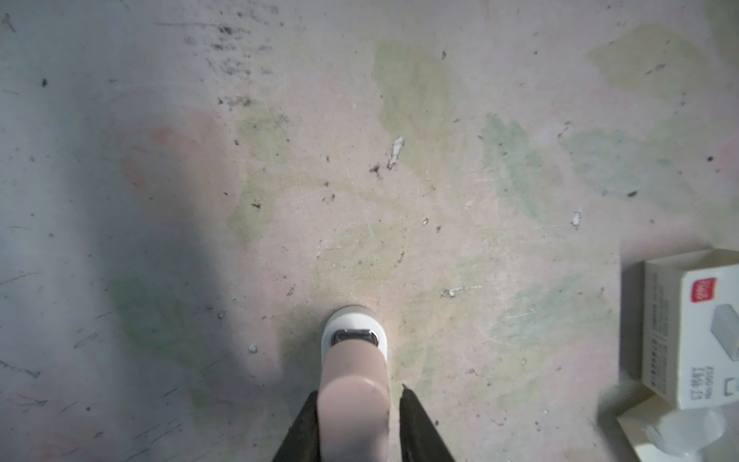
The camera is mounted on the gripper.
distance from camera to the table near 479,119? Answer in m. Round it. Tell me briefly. 0.10 meters, roughly.
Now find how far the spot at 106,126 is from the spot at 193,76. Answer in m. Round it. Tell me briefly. Just about 0.04 meters.
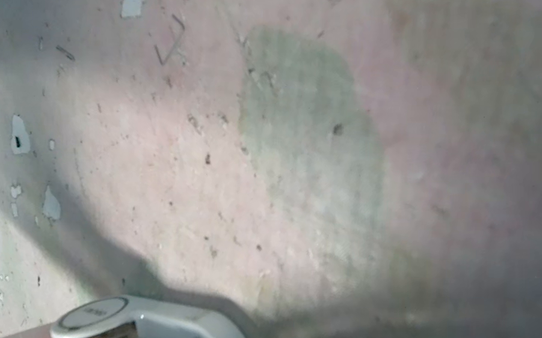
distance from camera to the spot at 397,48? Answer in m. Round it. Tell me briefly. 0.07 meters, roughly.
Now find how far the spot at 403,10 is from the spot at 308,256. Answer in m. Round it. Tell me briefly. Just about 0.05 meters.
